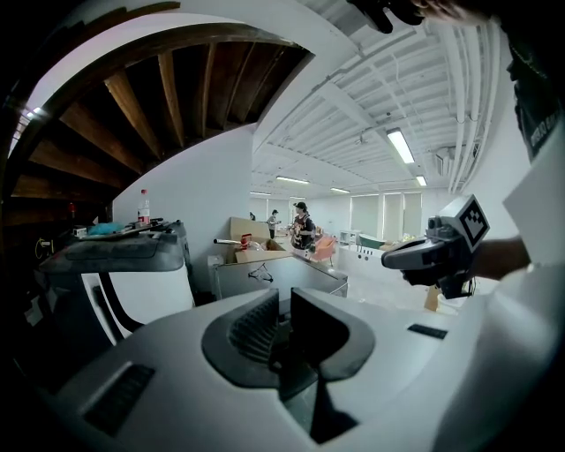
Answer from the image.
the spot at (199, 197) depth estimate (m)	1.47
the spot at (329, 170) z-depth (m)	3.96
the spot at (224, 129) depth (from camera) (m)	1.41
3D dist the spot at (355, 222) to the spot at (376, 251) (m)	3.16
